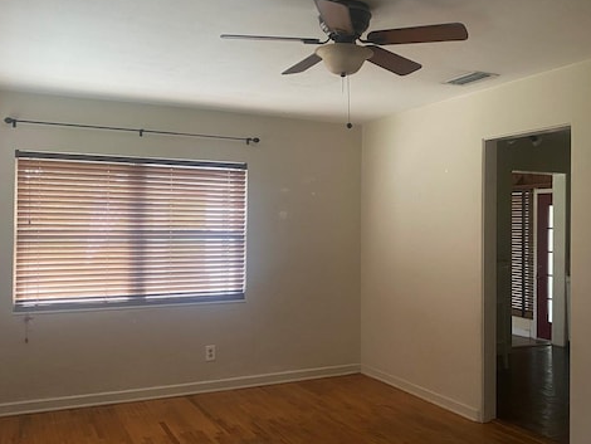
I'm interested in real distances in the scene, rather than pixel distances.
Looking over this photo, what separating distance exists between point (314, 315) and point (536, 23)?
133 inches

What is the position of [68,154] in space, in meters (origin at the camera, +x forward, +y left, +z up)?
(4.58, 1.74, 0.52)

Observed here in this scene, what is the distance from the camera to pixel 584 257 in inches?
135

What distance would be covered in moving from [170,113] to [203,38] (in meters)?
1.89

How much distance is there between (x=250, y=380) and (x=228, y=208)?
5.02ft

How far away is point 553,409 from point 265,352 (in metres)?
2.43

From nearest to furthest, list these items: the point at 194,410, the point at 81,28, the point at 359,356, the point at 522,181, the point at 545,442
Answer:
the point at 81,28 < the point at 545,442 < the point at 194,410 < the point at 359,356 < the point at 522,181

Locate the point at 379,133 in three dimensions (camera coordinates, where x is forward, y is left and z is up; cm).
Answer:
(542, -78, 82)

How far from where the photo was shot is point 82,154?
4.62 metres

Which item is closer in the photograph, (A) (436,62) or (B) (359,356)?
(A) (436,62)

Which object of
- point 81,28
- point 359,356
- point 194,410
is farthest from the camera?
point 359,356

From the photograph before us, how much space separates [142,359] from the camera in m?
4.82

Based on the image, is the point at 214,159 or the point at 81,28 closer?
the point at 81,28

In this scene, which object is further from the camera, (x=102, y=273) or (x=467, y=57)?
(x=102, y=273)

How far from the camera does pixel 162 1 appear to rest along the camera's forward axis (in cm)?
262

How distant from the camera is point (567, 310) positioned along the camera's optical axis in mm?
6780

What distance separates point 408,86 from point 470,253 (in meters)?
1.31

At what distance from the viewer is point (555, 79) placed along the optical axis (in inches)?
142

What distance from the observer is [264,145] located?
5256mm

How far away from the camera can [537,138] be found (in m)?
5.55

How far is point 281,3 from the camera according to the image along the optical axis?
2600 millimetres

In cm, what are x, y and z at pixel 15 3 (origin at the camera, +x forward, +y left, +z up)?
(269, 125, 98)

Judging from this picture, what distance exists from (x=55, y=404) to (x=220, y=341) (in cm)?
135
